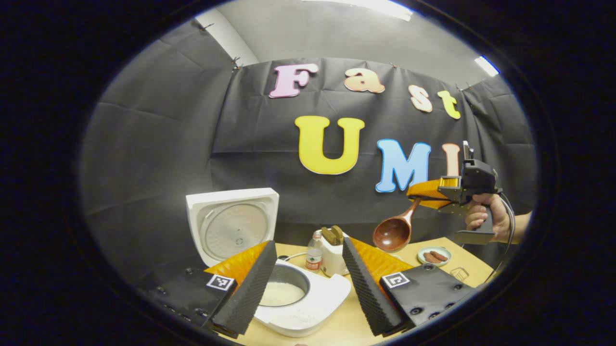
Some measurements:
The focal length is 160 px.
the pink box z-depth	Not in view
small bottle position in the image	x=314, y=254
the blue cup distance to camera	Not in frame
